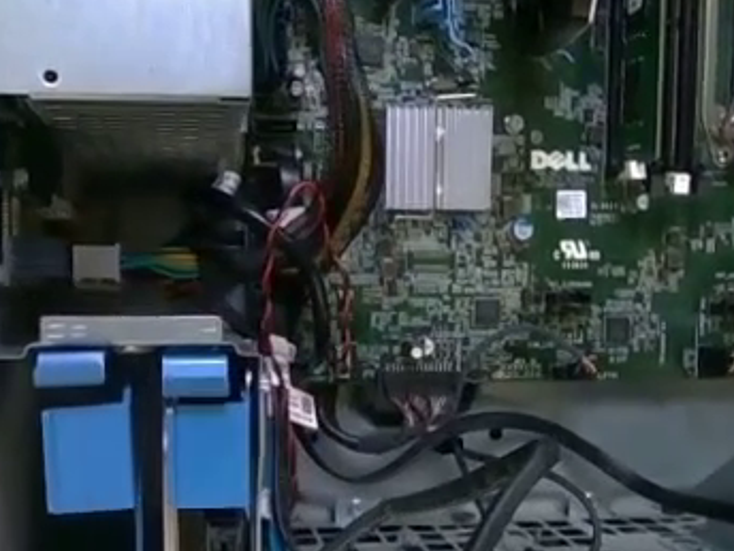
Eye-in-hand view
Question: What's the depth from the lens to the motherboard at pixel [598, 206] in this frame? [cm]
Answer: 37.5 cm

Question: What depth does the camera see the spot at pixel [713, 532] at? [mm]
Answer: 334 mm

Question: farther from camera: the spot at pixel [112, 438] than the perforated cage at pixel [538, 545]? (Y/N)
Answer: N

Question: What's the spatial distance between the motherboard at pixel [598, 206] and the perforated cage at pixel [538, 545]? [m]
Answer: 0.144 m

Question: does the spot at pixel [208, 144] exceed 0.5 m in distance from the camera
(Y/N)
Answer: N

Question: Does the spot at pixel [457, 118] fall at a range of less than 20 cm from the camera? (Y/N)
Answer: N

